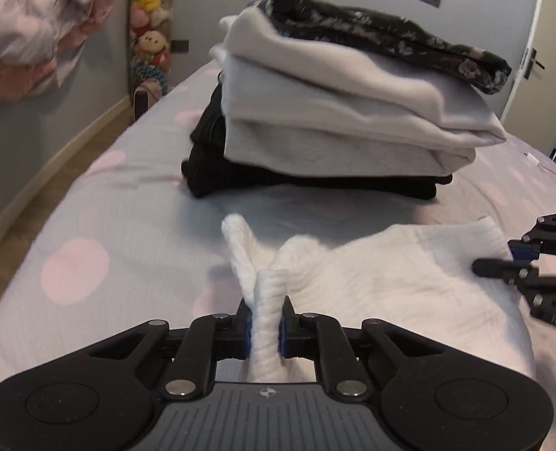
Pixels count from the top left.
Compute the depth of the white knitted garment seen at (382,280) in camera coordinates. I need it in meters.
I'd estimate 0.174 meters.

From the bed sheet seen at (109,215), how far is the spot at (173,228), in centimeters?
It's about 7.3 centimeters.

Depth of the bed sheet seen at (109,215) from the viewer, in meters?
The camera is 0.256 meters from the bed sheet seen at (109,215).

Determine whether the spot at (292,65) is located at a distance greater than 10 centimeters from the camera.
Yep.

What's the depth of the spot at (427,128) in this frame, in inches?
About 8.4 inches from the camera.

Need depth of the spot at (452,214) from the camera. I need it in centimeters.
Roughly 35.6 centimeters from the viewpoint.

